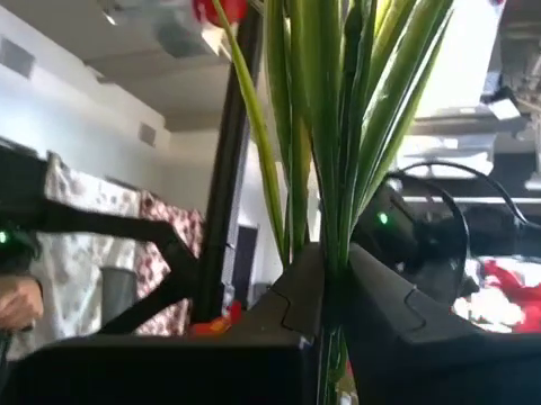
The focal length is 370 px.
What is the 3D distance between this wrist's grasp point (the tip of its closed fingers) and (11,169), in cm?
258.5

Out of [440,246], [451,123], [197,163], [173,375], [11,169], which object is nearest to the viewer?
[173,375]

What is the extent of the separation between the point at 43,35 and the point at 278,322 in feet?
13.48

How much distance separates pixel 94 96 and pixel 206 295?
3.85 meters

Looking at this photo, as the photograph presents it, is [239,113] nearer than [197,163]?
Yes

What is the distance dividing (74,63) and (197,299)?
153.26 inches

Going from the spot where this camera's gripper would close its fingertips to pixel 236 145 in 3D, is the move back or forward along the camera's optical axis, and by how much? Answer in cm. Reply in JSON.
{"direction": "forward", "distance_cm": 39.8}

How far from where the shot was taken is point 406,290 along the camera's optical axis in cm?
7.2

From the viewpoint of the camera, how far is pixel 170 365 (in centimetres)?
3.4

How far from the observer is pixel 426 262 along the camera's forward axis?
0.34 meters

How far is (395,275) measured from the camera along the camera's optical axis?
79mm

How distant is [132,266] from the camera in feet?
9.76

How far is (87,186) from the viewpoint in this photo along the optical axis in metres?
2.61

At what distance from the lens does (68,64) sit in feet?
11.68

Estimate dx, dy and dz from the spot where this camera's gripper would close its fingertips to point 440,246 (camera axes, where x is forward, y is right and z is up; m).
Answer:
(0.229, 0.143, -0.025)

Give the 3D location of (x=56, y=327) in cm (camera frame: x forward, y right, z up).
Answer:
(237.9, -131.9, -78.1)

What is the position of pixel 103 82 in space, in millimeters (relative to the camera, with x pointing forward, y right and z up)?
(3834, -1690, 1221)

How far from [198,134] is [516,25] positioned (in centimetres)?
299.2

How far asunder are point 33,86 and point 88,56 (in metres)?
0.56

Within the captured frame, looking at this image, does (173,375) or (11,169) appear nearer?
(173,375)

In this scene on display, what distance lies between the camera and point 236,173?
19.67 inches

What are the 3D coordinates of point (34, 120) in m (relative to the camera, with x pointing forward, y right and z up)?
(3.275, -2.011, 0.700)

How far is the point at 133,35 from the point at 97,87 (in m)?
0.90

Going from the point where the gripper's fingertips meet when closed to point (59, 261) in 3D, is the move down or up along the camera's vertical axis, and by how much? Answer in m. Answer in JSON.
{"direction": "down", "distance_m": 0.354}

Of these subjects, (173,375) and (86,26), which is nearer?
(173,375)

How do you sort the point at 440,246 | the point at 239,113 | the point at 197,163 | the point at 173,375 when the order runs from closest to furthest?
1. the point at 173,375
2. the point at 440,246
3. the point at 239,113
4. the point at 197,163

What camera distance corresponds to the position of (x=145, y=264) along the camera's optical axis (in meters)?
3.15
